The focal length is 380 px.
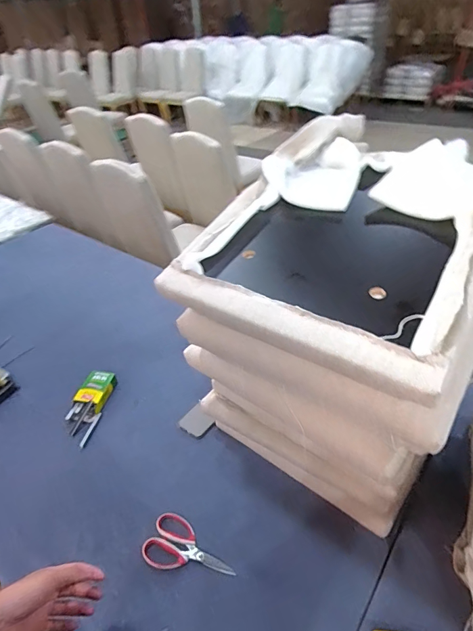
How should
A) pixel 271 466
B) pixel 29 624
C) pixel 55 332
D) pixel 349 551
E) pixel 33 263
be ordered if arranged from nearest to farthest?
pixel 29 624
pixel 349 551
pixel 271 466
pixel 55 332
pixel 33 263

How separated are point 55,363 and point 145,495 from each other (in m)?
0.585

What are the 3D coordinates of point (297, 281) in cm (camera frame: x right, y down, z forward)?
(9.6, -5.3, 60.1)

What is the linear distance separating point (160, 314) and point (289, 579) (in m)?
0.906

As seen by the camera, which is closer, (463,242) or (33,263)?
(463,242)

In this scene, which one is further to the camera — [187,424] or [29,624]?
[187,424]

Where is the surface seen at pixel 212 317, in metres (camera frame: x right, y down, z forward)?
(-0.038, 0.004, 0.611)

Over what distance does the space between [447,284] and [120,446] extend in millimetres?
848

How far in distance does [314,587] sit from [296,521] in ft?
0.396

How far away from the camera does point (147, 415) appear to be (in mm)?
1044

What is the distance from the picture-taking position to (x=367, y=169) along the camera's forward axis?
73.1 centimetres

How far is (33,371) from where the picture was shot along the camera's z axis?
1212 mm

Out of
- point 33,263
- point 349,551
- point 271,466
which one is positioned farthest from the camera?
point 33,263

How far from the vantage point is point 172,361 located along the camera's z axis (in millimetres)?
1229

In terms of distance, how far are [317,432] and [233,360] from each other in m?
0.198

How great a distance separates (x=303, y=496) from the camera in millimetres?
826

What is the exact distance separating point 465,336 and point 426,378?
8.9 cm

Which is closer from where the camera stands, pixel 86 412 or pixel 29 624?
pixel 29 624

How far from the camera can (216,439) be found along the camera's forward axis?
0.958m

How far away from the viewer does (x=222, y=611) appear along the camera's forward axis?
0.688 m

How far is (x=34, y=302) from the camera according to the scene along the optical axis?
1.624 m

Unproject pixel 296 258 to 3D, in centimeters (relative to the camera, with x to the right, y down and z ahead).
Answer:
(9.9, -9.5, 63.6)

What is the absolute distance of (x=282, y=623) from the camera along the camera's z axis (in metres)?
0.667
